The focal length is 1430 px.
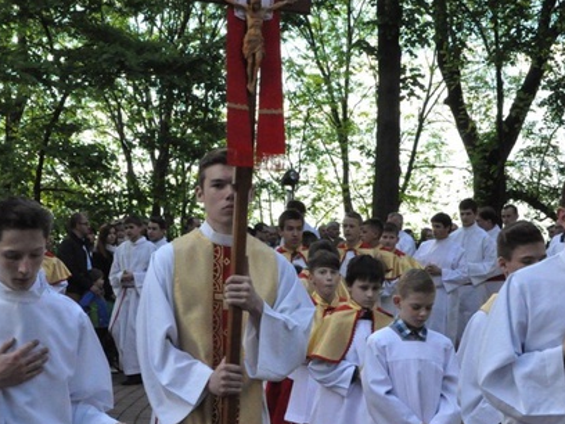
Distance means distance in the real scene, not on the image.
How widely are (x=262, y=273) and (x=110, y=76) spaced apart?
58.2 ft

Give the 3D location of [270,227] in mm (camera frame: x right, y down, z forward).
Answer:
(-147, 198, 17847)

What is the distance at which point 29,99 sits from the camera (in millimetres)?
23021

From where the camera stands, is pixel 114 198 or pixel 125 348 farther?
pixel 114 198

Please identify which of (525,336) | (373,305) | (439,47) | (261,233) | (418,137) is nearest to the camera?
(525,336)

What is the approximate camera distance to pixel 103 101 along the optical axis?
29.2m

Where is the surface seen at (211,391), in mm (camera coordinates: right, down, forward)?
(-293, 736, 5863)

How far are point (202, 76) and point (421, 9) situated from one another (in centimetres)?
420

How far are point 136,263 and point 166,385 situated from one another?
12834 mm

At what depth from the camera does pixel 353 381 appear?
892 cm

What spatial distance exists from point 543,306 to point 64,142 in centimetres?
1868

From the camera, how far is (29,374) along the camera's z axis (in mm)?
4912

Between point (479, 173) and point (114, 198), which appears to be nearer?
point (114, 198)

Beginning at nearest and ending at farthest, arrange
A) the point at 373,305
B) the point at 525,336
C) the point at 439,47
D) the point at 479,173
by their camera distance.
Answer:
the point at 525,336 → the point at 373,305 → the point at 439,47 → the point at 479,173

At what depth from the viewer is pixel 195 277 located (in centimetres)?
625

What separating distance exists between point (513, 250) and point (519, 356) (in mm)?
1403

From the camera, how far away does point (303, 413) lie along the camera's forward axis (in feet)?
31.5

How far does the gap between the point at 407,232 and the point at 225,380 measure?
1755cm

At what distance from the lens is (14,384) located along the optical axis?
4.91 m

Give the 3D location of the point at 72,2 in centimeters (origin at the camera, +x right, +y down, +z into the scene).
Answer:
(-337, -337, 2308)

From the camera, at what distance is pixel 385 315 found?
928cm

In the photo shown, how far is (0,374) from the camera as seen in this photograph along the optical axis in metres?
4.84

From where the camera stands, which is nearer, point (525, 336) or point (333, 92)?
point (525, 336)
